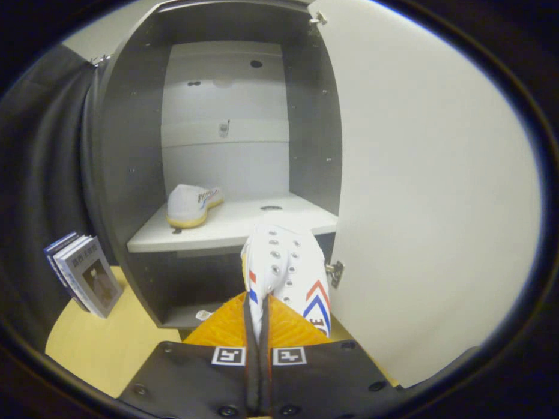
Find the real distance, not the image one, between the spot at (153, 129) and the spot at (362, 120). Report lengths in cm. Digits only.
42.1

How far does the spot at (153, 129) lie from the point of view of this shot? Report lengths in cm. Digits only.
34.5

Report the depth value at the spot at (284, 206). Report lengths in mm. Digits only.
418

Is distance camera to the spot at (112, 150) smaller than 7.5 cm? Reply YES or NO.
NO.

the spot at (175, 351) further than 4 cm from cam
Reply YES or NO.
YES.

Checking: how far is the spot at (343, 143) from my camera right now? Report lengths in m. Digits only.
0.294

